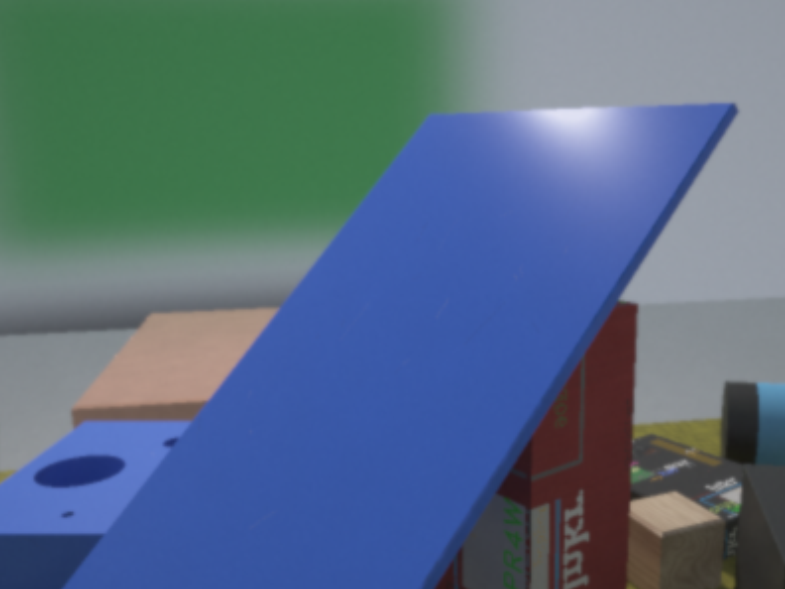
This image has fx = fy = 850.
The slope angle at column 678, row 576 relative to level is 90°.
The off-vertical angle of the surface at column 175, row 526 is 46°.
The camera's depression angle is 11°.
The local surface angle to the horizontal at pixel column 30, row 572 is 90°.
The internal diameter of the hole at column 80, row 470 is 3.7 centimetres.
